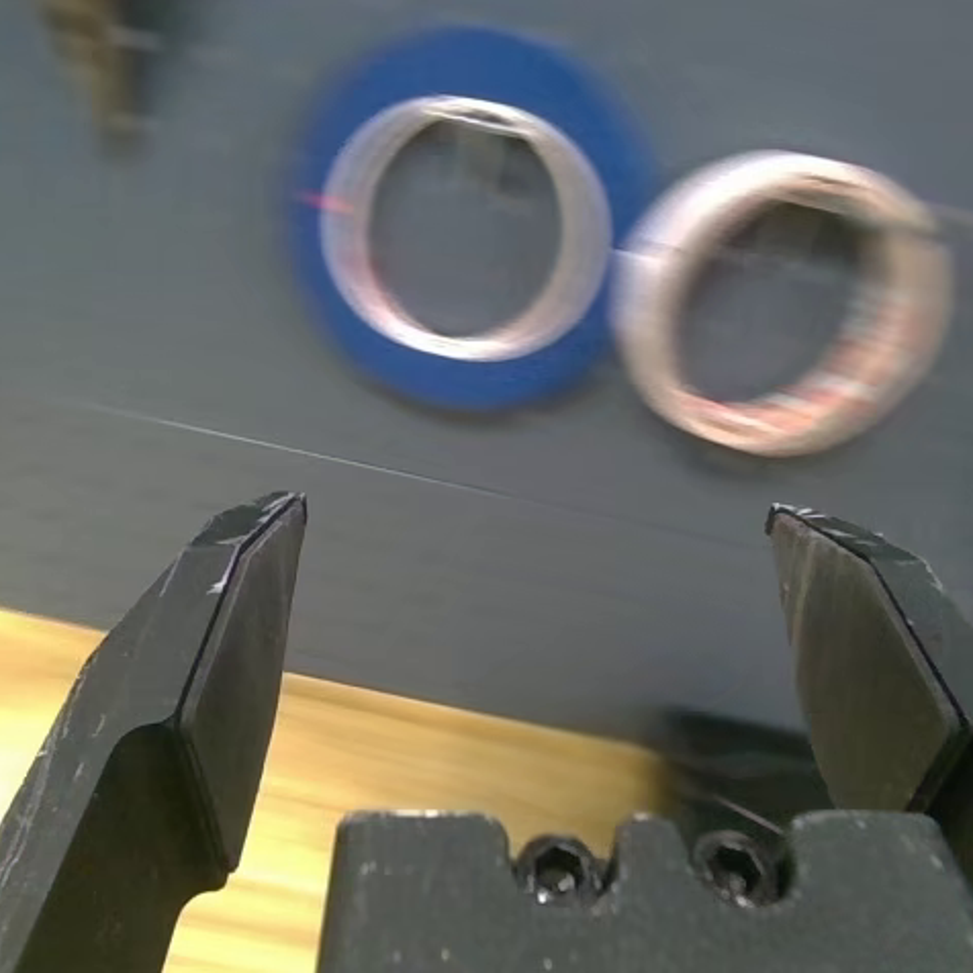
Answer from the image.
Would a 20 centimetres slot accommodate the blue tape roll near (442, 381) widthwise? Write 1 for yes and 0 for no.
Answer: 1
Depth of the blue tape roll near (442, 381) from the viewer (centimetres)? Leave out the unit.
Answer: 22.9
